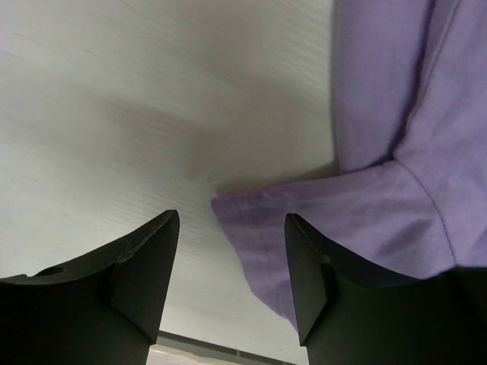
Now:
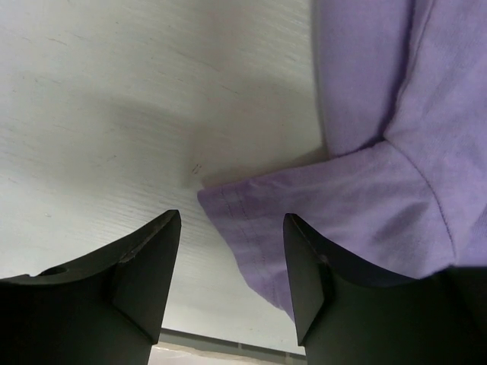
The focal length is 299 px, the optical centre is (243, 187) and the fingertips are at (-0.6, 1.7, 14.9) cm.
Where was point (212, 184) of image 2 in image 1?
[226, 193]
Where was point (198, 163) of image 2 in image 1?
[212, 171]
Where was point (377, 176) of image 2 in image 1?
[385, 193]
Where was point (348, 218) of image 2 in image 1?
[355, 231]
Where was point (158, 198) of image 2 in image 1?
[172, 204]
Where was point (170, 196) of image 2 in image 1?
[183, 202]
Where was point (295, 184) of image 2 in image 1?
[306, 196]
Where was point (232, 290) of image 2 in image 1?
[236, 296]
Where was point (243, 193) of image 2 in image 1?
[255, 202]
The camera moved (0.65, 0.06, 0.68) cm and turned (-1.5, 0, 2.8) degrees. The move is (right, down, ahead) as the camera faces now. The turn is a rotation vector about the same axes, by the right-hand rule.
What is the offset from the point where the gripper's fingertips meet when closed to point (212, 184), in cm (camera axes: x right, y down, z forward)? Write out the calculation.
Same point in image 1: (226, 193)
Lens distortion: small
Without the rotation = (226, 193) rotated by (1.5, 0, -2.8) degrees = (226, 186)
Disparity in x = 226 - 212 = 14 px
Pixels from centre = 226 - 243 = -17 px
Depth = (focal length * move right - pixels from centre * move ahead) / disparity = (299 * 0.65 - (-17) * 0.68) / 14 = (194.35 - (-11.56)) / 14 = 205.91 / 14 = 14.7 cm
Right of the camera = (x - centre x) * depth / focal length = (212 - 243) * 14.7 / 299 = -1.5 cm
Down from the camera = (y - centre y) * depth / focal length = (184 - 187) * 14.7 / 299 = -0.1 cm
From the fingertips = (right, down, depth) - fingertips = (-1.5, -0.1, 14.7) - (-0.6, 1.7, 14.9) = (-0.9, -1.8, -0.2) cm
Would closing now pinch that exact spot? maybe
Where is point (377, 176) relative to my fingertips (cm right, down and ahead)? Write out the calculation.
Same point in image 1: (385, 193)
Lens distortion: small
Without the rotation = (385, 193) rotated by (1.5, 0, -2.8) degrees = (385, 178)
Disparity in x = 385 - 377 = 8 px, too small to triangulate
Depth ≈ 13.5 cm
Right of the camera = (x - centre x) * depth / focal length = (377 - 243) * 13.5 / 299 = 6.1 cm
Down from the camera = (y - centre y) * depth / focal length = (176 - 187) * 13.5 / 299 = -0.5 cm
From the fingertips = (right, down, depth) - fingertips = (6.1, -0.5, 13.5) - (-0.6, 1.7, 14.9) = (6.7, -2.2, -1.4) cm
Would closing now pinch that exact spot? no
